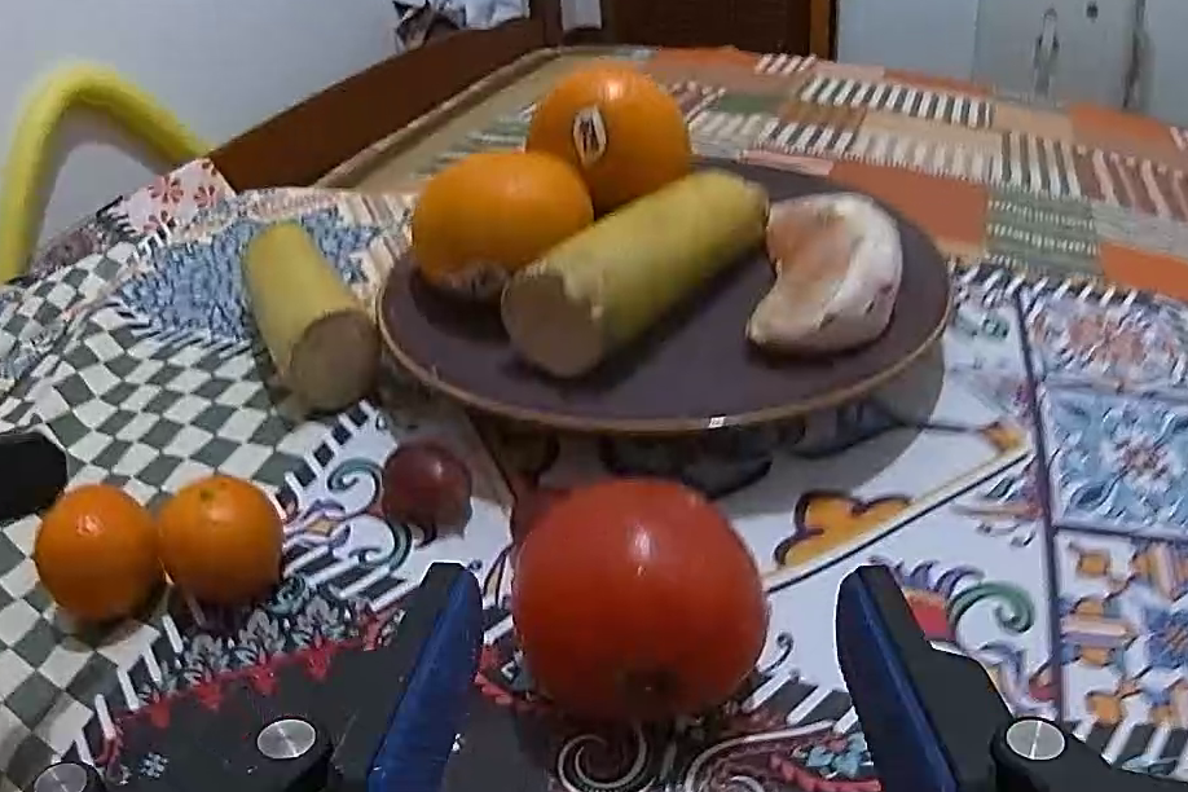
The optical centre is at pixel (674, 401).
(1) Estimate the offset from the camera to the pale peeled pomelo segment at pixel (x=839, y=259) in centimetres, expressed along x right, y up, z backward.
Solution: (6.0, 4.3, -25.1)
